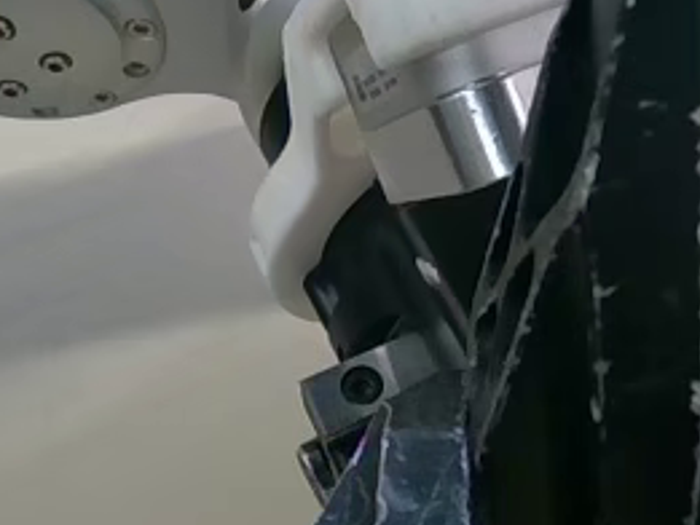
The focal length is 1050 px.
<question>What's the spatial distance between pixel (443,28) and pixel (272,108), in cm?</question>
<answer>~8.6 cm</answer>
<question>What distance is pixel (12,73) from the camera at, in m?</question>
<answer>Around 0.199 m.</answer>
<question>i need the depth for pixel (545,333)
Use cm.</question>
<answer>Pixel (545,333) sits about 6.4 cm away.</answer>
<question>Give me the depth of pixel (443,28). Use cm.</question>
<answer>Somewhere near 10.0 cm.</answer>
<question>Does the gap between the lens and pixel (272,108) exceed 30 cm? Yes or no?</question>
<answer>no</answer>
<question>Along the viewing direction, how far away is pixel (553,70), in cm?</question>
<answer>The camera is 6.6 cm from pixel (553,70).</answer>
